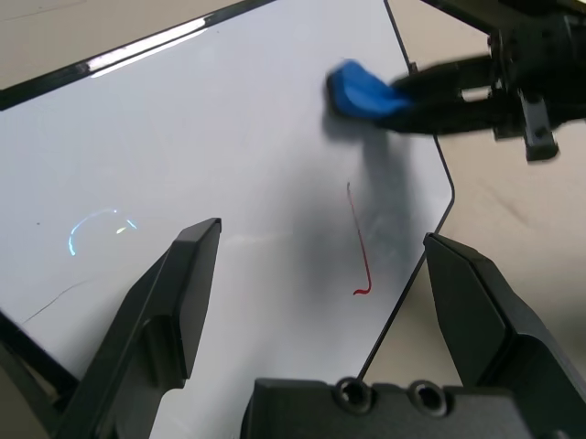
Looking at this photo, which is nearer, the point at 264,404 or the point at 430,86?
the point at 264,404

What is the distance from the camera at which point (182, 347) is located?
0.276 ft

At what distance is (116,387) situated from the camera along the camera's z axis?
0.206ft

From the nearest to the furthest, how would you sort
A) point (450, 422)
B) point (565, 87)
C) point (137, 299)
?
point (450, 422)
point (137, 299)
point (565, 87)

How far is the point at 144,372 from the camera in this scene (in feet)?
0.245

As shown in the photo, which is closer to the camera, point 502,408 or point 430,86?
point 502,408

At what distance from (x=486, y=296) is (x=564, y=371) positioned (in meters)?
0.022

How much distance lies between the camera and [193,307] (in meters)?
0.093

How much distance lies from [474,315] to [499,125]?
16.3 cm

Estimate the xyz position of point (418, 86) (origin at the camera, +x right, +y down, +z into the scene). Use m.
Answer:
(0.084, -0.090, 0.241)

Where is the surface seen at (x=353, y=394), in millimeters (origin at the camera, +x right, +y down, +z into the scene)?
(10, 29, 61)

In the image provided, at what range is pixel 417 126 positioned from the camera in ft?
0.764

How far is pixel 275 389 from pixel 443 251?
0.244ft

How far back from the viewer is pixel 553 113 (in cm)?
18.4

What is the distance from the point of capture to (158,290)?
0.274 feet

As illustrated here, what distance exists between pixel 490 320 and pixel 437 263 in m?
0.032

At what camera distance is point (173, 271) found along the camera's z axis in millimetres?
89
